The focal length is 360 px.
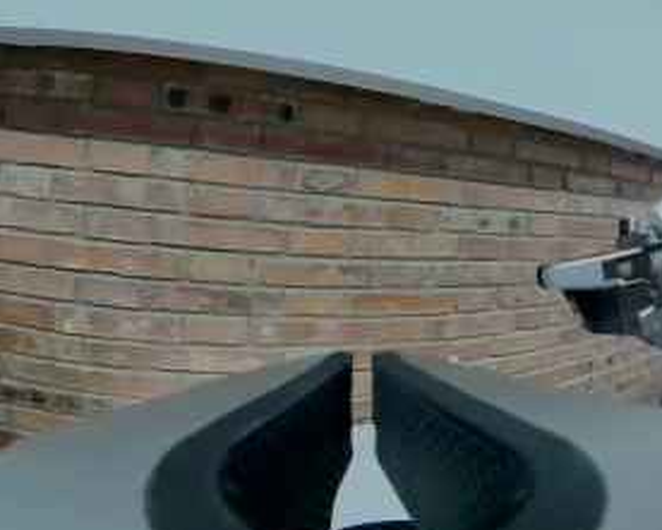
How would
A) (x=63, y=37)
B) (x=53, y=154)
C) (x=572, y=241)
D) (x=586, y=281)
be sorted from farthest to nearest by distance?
1. (x=572, y=241)
2. (x=53, y=154)
3. (x=63, y=37)
4. (x=586, y=281)

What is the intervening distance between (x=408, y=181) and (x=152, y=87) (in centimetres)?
51.3

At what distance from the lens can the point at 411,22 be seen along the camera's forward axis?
48.0 cm

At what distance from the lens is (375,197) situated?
2.247 ft

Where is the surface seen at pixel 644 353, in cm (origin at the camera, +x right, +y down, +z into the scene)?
(110.3, 37.8, 107.1)

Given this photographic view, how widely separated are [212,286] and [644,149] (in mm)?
1090

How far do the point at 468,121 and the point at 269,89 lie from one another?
0.42 meters

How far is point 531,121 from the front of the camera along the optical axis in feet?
2.08

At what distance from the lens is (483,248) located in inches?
30.49

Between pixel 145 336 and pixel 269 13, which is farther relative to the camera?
pixel 145 336

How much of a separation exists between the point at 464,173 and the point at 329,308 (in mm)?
395

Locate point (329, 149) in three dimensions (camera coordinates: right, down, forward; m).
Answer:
(-0.003, -0.211, 0.641)

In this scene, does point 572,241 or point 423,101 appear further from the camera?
point 572,241

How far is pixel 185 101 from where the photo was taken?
560 mm

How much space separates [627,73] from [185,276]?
1076mm

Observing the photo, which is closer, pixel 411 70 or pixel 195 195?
pixel 411 70

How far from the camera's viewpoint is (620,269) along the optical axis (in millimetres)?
300

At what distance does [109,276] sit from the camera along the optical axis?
1.971 feet

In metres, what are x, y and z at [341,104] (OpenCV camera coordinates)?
(0.019, -0.298, 0.625)

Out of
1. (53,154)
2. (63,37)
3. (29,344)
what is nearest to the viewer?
(63,37)

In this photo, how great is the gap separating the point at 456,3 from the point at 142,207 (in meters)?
0.66

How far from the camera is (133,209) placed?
58.6 cm

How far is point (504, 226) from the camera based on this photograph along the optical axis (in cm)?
77.8
